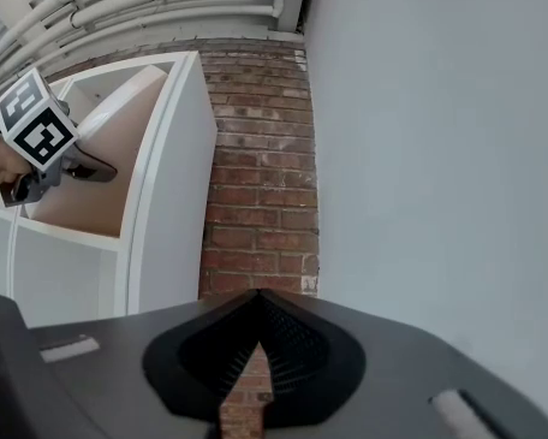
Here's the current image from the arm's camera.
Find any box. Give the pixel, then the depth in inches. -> x=119, y=100, 7 inches
